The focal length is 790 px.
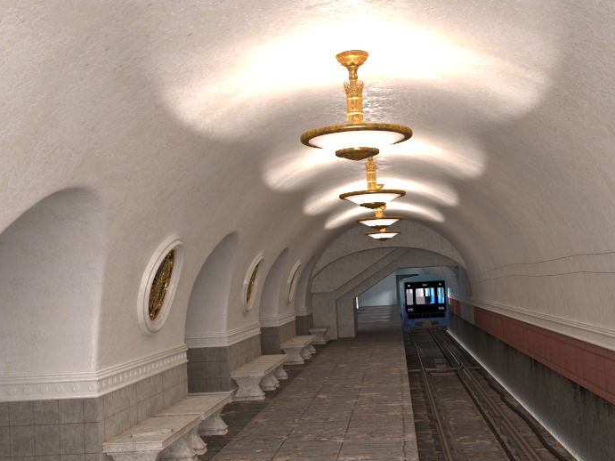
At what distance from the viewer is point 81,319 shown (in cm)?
791

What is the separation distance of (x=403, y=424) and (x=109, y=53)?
7024 mm

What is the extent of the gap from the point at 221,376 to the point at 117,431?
18.1 ft

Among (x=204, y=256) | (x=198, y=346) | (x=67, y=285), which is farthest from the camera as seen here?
(x=198, y=346)

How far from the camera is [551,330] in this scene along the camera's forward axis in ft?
42.6

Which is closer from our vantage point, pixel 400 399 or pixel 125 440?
pixel 125 440

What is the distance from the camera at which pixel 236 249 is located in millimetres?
13310

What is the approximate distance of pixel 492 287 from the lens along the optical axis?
2055cm

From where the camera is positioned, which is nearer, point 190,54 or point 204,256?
point 190,54

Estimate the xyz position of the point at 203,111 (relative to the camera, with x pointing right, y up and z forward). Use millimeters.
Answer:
(-948, 1086, 7329)

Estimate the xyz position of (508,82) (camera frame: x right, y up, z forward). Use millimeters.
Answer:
(1804, 1329, 7010)

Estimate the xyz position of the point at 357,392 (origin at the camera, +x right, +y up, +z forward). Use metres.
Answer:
(0.89, -2.89, 13.95)

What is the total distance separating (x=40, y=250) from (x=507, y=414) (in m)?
11.8

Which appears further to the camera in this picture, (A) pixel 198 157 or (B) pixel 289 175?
(B) pixel 289 175

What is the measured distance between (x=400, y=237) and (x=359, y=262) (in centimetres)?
187

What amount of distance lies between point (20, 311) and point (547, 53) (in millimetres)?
5510

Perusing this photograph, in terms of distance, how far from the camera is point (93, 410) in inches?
310

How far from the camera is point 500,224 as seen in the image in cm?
1460

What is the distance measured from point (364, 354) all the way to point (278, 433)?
35.8 ft

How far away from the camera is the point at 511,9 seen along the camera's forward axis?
540 cm

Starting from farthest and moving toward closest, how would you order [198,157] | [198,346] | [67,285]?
[198,346], [198,157], [67,285]

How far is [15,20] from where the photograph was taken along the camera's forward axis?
14.0 feet

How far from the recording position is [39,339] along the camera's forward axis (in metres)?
7.97
